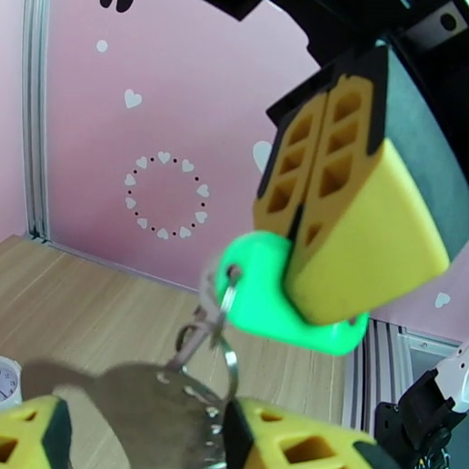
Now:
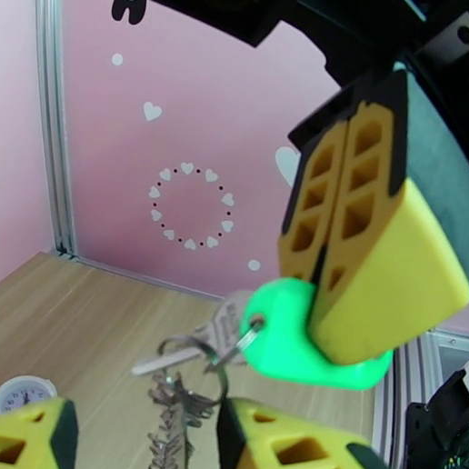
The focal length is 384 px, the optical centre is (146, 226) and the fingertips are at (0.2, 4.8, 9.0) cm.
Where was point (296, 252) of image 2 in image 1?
[272, 213]
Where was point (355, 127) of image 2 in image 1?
[335, 98]
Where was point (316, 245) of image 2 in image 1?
[293, 205]
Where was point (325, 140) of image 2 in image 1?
[304, 111]
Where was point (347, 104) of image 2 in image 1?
[327, 80]
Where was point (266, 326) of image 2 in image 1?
[243, 278]
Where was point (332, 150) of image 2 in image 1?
[310, 119]
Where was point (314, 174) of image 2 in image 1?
[292, 142]
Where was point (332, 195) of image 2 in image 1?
[309, 159]
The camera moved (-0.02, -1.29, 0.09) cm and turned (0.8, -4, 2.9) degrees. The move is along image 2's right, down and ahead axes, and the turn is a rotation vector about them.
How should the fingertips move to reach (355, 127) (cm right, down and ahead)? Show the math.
In image 1: (335, 98)
Lens distortion: too large to triangulate
Depth by eye ≈ 8.9 cm
Right of the camera ≈ 5.7 cm
Down from the camera ≈ -2.7 cm
From the fingertips = (right, down, depth) - fingertips = (5.7, -2.7, 8.9) - (0.2, 4.8, 9.0) = (5.5, -7.5, -0.1) cm
Would closing now pinch that exact spot? no
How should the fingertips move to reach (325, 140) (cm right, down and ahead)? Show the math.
In image 1: (304, 111)
Lens distortion: too large to triangulate
Depth by eye ≈ 10.5 cm
Right of the camera ≈ 5.5 cm
Down from the camera ≈ -2.6 cm
From the fingertips = (right, down, depth) - fingertips = (5.5, -2.6, 10.5) - (0.2, 4.8, 9.0) = (5.3, -7.4, 1.5) cm
Would closing now pinch that exact spot? no
